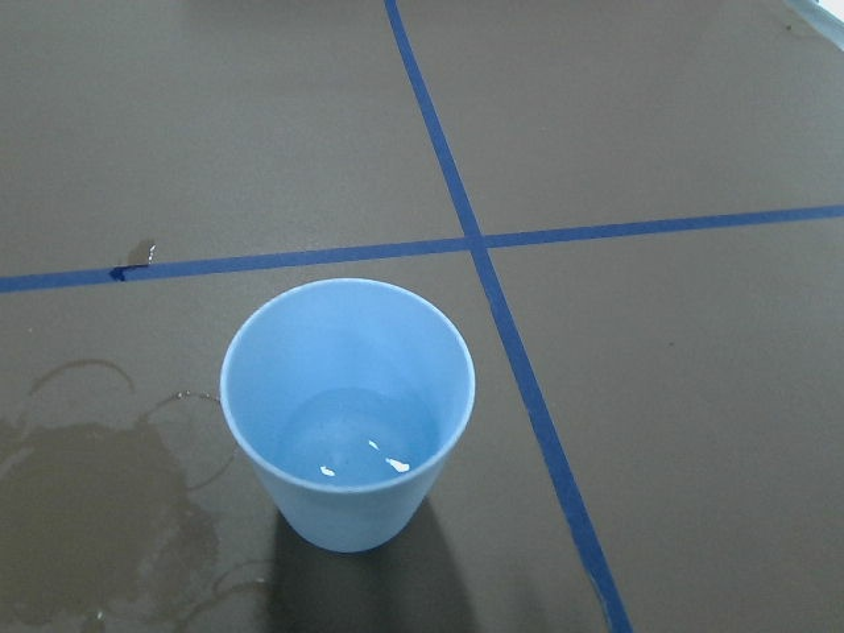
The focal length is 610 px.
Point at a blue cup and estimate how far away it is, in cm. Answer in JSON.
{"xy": [347, 379], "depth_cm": 24.5}
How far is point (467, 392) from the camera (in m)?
0.19
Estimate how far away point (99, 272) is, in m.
0.31
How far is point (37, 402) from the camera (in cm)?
26.0
